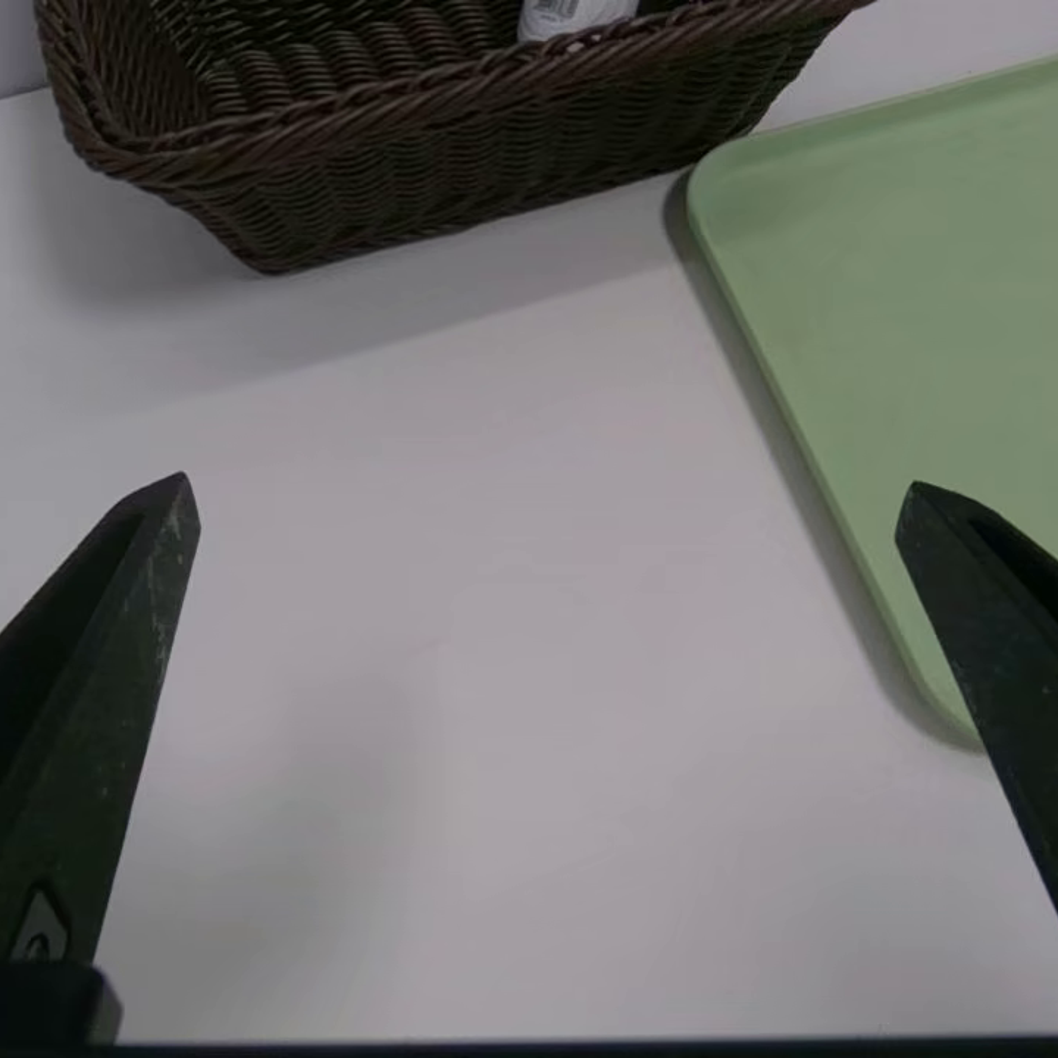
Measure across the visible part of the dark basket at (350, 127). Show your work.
Actual size ≈ 25.8 cm
Edge pixels: (68, 136), (733, 136)
Size in the image = 733 − 68 = 665 px
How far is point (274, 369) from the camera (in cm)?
38.1
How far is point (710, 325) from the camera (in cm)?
37.1
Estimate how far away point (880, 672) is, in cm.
30.6
